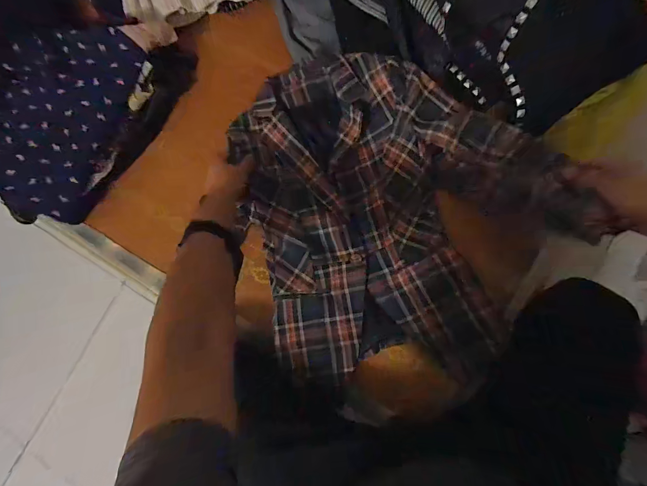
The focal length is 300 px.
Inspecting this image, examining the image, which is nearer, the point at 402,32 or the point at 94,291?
the point at 402,32

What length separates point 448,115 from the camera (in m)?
0.534

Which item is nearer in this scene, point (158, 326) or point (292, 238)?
point (158, 326)

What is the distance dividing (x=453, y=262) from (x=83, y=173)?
0.744m

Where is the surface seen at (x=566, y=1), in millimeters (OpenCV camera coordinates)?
(398, -395, 487)

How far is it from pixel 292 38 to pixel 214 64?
0.630 ft

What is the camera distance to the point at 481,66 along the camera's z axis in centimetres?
53.2

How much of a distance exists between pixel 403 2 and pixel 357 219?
41.3 cm

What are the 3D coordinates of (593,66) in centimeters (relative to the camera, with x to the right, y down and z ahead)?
(44.3, -28.9, 48.9)

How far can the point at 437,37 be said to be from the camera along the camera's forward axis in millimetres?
546

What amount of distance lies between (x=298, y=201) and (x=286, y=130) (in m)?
0.146

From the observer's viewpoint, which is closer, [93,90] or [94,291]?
[93,90]

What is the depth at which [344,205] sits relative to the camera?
57.8 centimetres

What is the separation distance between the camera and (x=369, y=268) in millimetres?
575

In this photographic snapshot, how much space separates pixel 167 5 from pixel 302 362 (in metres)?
0.786

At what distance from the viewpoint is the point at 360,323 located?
0.569 m

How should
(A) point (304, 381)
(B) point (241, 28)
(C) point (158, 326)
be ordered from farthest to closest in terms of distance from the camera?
(B) point (241, 28)
(A) point (304, 381)
(C) point (158, 326)

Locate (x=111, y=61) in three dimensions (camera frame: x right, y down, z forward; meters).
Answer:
(-0.402, -0.344, 0.565)

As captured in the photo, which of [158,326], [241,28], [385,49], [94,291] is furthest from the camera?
[94,291]

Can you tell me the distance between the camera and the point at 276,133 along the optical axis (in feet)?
1.945

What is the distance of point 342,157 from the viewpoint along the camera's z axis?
0.595m

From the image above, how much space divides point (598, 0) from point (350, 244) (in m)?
0.535

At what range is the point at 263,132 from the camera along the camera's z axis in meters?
0.594
